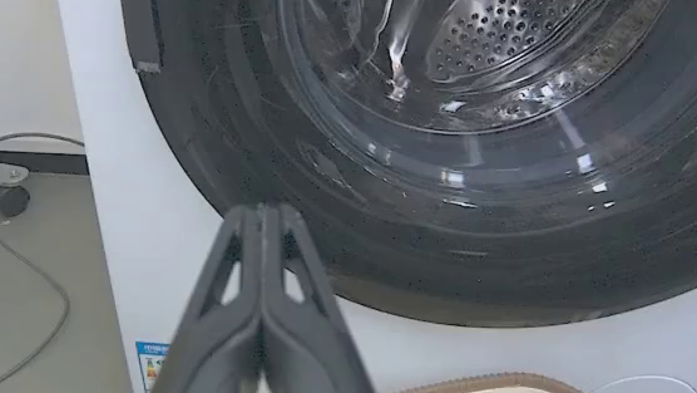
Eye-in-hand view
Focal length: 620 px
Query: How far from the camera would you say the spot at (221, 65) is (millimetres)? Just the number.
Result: 404
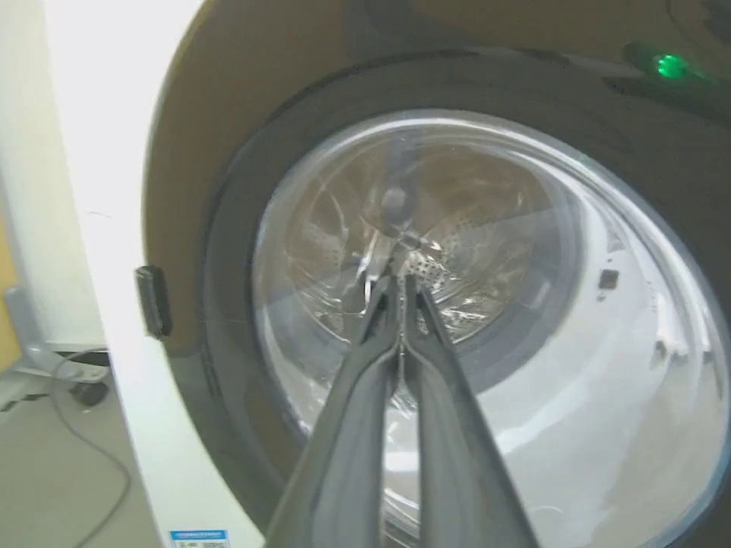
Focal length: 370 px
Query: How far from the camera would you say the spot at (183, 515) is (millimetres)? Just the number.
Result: 466
